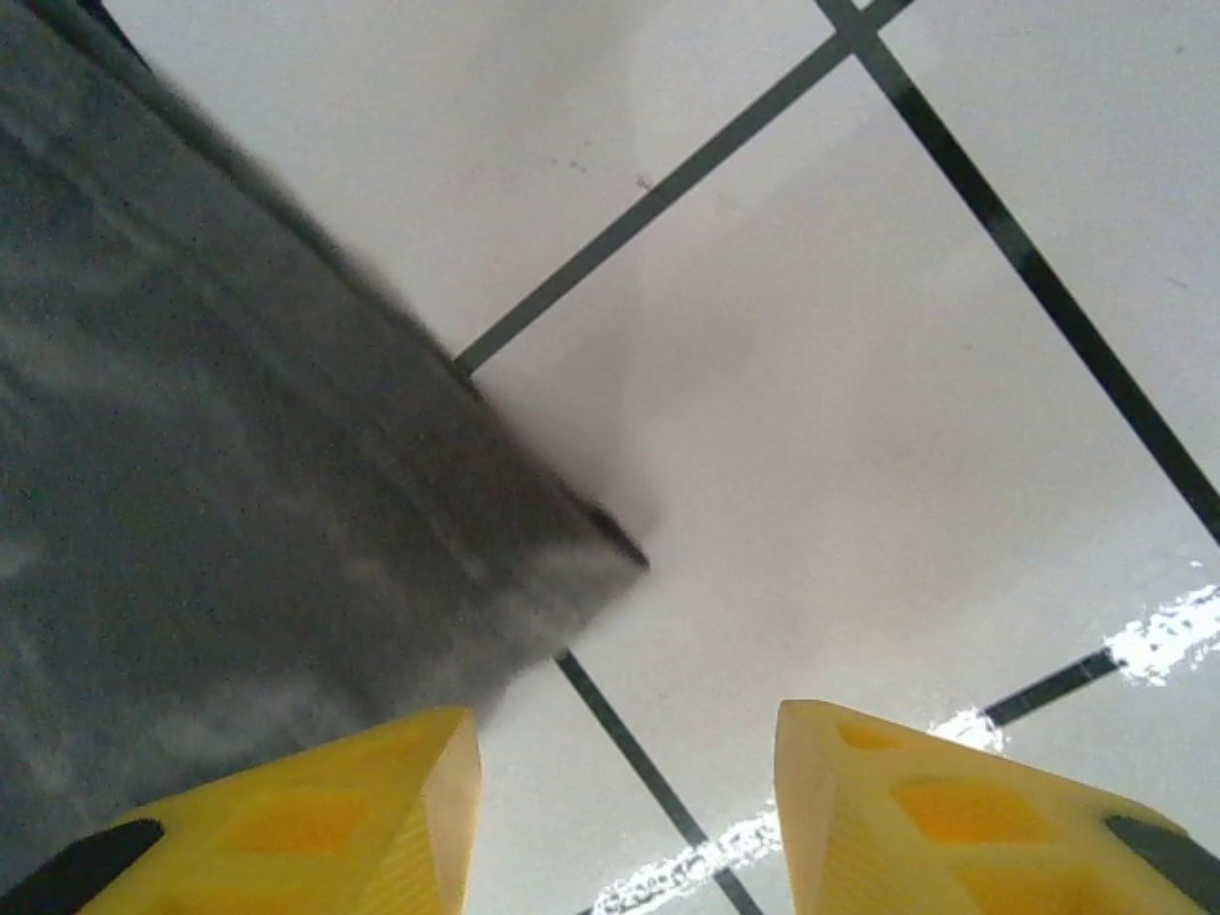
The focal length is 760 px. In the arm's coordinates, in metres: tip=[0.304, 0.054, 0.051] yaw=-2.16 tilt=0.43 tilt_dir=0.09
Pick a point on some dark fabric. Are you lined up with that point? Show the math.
Dark fabric: at (277, 538)
Spot straight below the gripper: (689, 629)
Offset right in the picture ~ -0.082 m
Offset up in the picture ~ 0.014 m
Picture right, in the arm's axes = (cos(yaw), sin(yaw)) = (cos(-2.16), sin(-2.16)) = (-0.556, -0.831)
Picture up, in the arm's axes = (-sin(yaw), cos(yaw)) = (0.831, -0.556)
Move = offset right * picture right + offset up * picture up = -0.082 * (-0.556, -0.831) + 0.014 * (0.831, -0.556) = (0.057, 0.060) m
New position = tip + move = (0.304, 0.054) + (0.057, 0.060) = (0.361, 0.114) m
Length of the move = sqrt(0.057**2 + 0.060**2) = 0.083 m
Lined up (within 0.02 m)? 0.083 >= 0.02, so no
